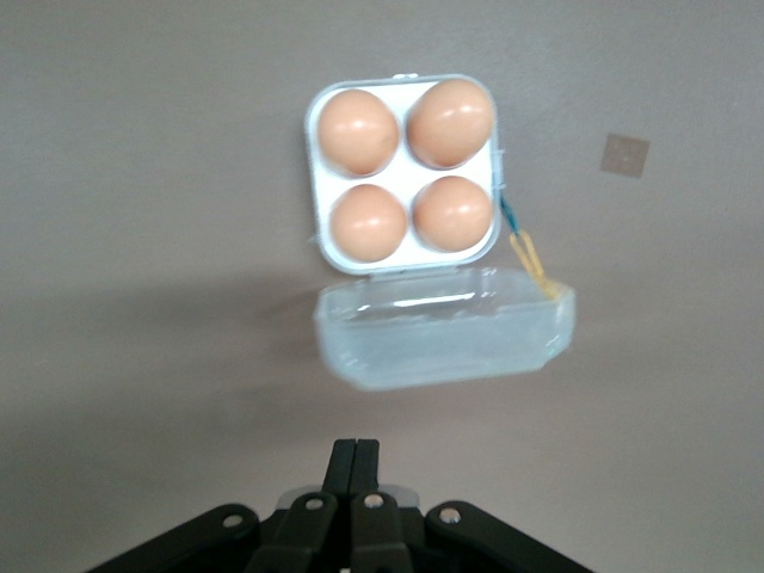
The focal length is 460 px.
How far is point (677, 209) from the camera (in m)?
0.302
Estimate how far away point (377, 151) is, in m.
0.226
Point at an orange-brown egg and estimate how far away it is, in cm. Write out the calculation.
Location: (359, 136)
Opposite edges: (327, 103), (387, 164)
Size in pixels = sqrt((387 - 327)^2 + (164 - 103)^2) = 86 px
Real size: about 4.1 cm
Depth = focal length * real size / size in pixels = 460 * 4.1 / 86 = 21.9 cm
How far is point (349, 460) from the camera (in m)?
0.145
